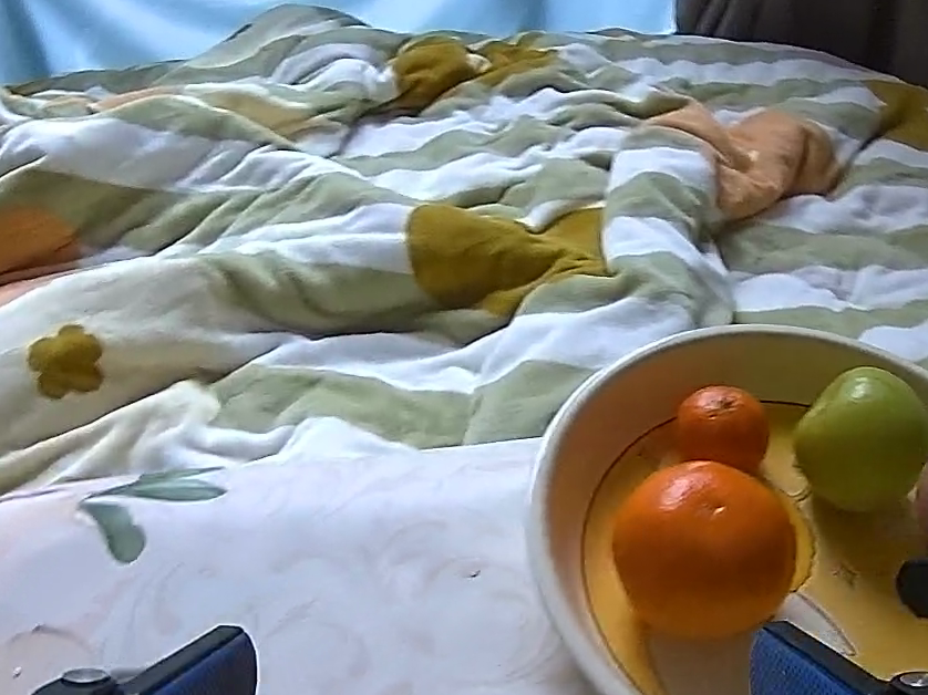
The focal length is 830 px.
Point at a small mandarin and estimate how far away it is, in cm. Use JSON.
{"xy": [722, 428], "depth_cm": 28.0}
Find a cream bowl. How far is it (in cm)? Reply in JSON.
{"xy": [566, 437], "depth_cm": 27.3}
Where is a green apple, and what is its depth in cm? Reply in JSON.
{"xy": [863, 437], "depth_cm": 26.0}
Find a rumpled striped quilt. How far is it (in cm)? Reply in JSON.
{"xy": [278, 206], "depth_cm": 71.3}
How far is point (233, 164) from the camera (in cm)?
75.3
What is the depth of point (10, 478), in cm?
53.6
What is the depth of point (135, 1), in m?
1.134
